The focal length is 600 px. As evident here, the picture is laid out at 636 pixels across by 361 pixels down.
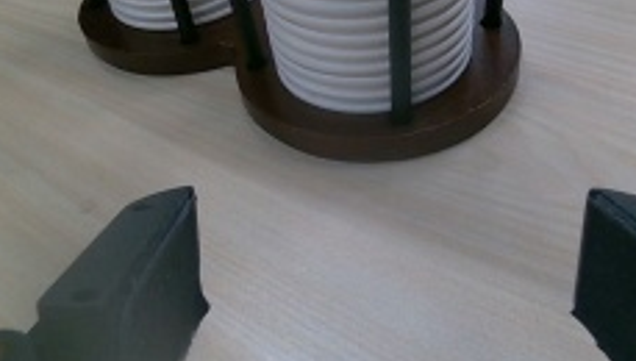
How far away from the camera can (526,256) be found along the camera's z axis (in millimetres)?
168

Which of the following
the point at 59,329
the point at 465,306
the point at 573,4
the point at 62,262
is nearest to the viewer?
the point at 59,329

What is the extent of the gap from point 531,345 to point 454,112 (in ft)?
0.262

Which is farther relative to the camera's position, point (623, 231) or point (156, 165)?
point (156, 165)

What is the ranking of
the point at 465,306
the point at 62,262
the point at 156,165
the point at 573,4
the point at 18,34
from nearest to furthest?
the point at 465,306
the point at 62,262
the point at 156,165
the point at 573,4
the point at 18,34

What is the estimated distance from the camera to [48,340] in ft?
0.218

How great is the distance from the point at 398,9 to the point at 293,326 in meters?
0.092

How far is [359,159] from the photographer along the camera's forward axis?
20.0 cm

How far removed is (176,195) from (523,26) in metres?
0.193

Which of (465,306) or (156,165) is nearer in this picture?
(465,306)

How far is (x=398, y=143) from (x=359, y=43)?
0.114 ft

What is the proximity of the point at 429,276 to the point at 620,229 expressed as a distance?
86 mm

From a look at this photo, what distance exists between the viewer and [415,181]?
0.193 metres

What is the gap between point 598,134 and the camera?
0.197 metres

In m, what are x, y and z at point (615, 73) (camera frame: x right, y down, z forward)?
(0.109, -0.039, 0.217)

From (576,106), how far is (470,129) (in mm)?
40

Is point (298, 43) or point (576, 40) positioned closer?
point (298, 43)

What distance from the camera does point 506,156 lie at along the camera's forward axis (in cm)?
19.5

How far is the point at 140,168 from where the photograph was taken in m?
0.216

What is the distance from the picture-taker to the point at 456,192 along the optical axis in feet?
0.615

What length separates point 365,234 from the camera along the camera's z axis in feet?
0.596

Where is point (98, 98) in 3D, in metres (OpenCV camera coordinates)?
(-0.089, -0.033, 0.249)

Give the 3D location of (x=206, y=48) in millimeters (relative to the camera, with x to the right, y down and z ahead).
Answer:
(-44, -53, 245)
